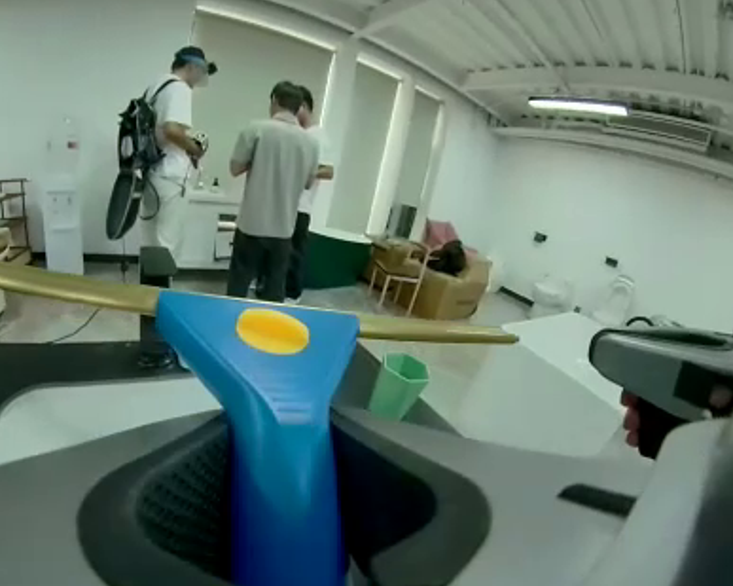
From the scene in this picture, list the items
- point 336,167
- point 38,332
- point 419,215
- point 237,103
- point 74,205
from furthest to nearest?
1. point 419,215
2. point 336,167
3. point 237,103
4. point 74,205
5. point 38,332

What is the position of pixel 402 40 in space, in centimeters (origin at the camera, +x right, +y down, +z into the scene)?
(68.6, -323.3, 309.0)

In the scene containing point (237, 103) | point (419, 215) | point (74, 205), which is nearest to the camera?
point (74, 205)

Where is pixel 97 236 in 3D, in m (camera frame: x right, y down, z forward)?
(-2.730, -0.568, 2.079)

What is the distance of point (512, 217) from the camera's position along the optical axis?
5496 millimetres

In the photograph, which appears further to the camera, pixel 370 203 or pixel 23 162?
pixel 370 203

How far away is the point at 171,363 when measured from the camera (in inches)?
15.85

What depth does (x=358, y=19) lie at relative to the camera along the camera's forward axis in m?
2.672

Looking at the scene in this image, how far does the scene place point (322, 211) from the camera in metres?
3.708

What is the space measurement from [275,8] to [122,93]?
200.5 cm

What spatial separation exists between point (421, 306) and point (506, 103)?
13.993ft

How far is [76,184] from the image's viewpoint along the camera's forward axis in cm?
150.3

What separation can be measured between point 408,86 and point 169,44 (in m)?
3.255

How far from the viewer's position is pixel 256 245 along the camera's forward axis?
1.625m

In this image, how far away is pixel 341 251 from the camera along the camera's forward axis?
330.8cm

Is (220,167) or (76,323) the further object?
(220,167)

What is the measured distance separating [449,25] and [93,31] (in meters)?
3.874

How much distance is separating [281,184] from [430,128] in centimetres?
389.6

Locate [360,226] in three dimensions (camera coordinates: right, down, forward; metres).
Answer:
(-0.064, -0.994, 4.314)

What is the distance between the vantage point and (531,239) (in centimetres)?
527.9

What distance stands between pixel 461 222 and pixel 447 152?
1.402m

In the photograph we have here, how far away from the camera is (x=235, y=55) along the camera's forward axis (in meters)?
2.309

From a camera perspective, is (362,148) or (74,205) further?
(362,148)
